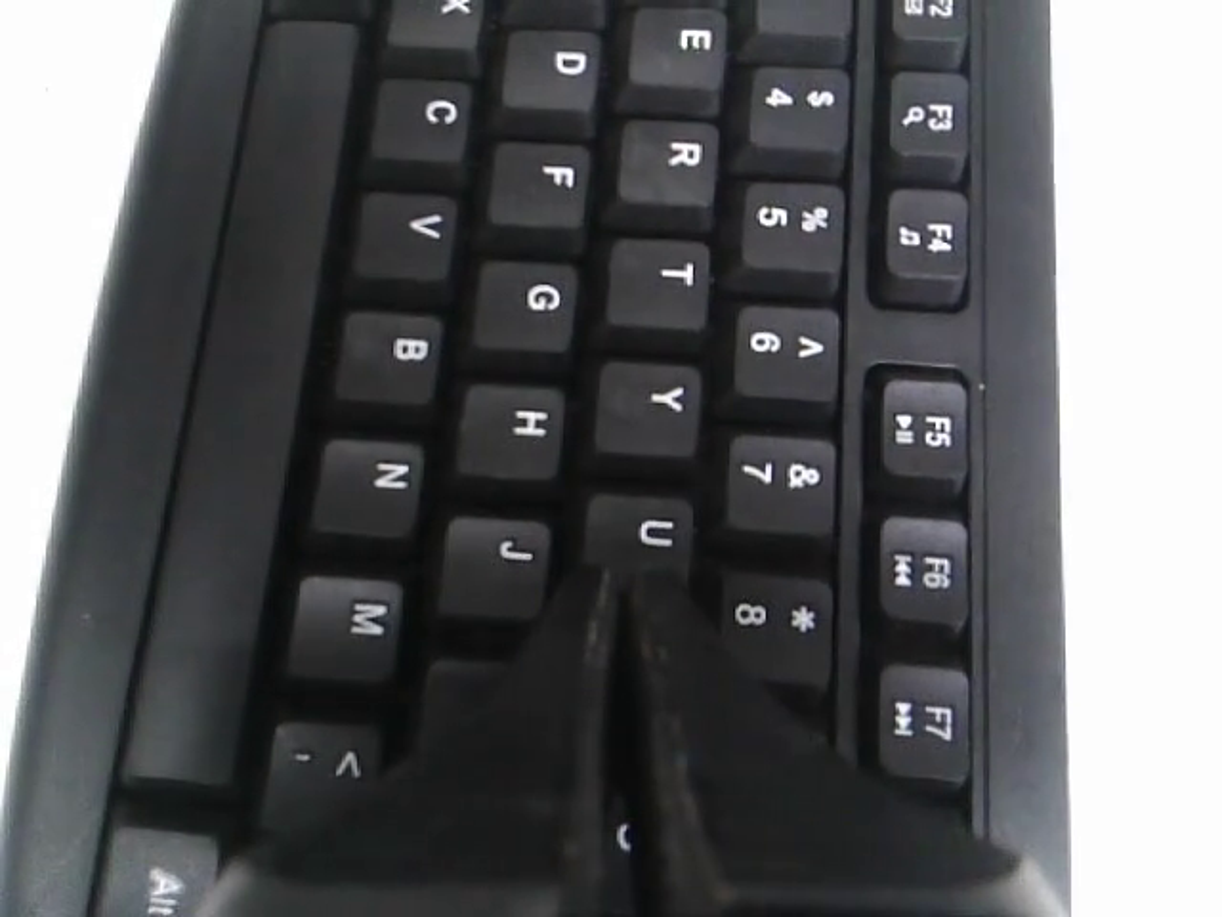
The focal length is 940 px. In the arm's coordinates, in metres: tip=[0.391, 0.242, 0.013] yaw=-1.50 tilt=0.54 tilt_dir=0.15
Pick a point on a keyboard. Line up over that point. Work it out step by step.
Keyboard: pixel (499, 295)
Where the gripper would land: (622, 683)
Error right in the image ≈ -0.019 m
Error up in the image ≈ 0.054 m
Image right, in the arm's axes = (cos(yaw), sin(yaw)) = (cos(-1.50), sin(-1.50)) = (0.071, -0.997)
Image up, in the arm's axes = (-sin(yaw), cos(yaw)) = (0.997, 0.071)
Move = error right · image right + error up · image up = -0.019 · (0.071, -0.997) + 0.054 · (0.997, 0.071) = (0.052, 0.023) m
Target = tip + move = (0.391, 0.242) + (0.052, 0.023) = (0.443, 0.265) m
Distance to move = √(0.052² + 0.023²) = 0.057 m
Already lined up (within 0.02 m)? 0.057 ≥ 0.02, so no
